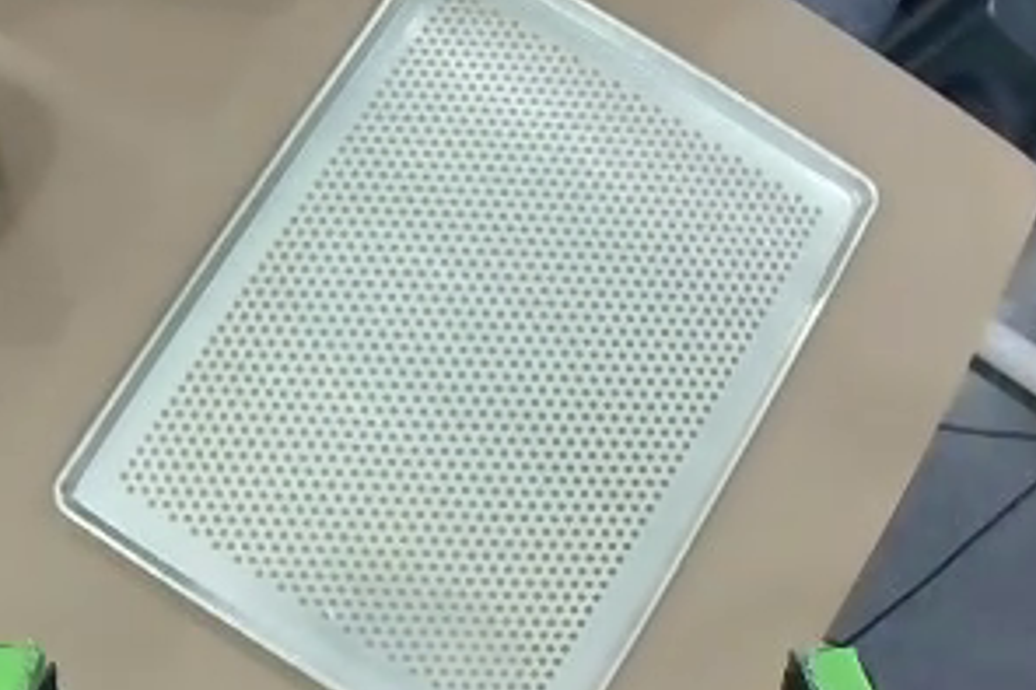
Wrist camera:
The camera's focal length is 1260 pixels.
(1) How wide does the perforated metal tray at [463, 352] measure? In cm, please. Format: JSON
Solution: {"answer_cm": 30.9}
